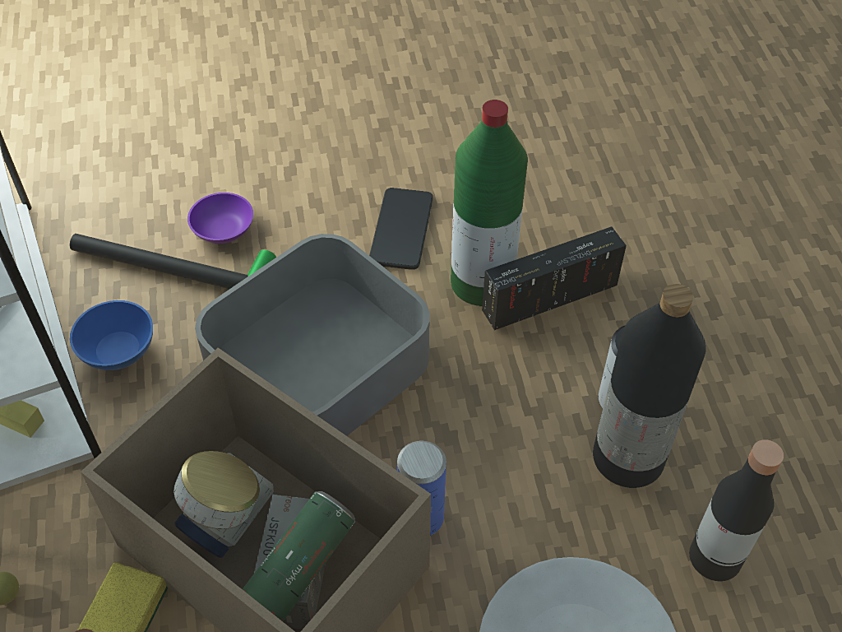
Operator: Can you estimate how far the bowl at (220,217) is from the bin at (323,329)?
Robot: ~0.8 ft
Operator: Depth reading at the bottle at (486,202)?
Robot: Its depth is about 4.2 ft.
Operator: Depth to the bin at (323,329), please.
Robot: 4.6 ft, roughly.
Operator: Could you check which is nearer to the camera, the spot at (644,357) or the box at (552,277)?
Robot: Looks like the spot at (644,357).
Operator: Report the depth value at the bowl at (220,217).
Robot: 5.0 ft.
Operator: If I'm looking through this camera, how far away is the spot at (252,623)?
Robot: I'd estimate 3.4 ft.
Operator: Is the spot at (565,299) nearer the camera than the spot at (722,535), or is it the reverse?
Robot: The nearer one is the spot at (722,535).
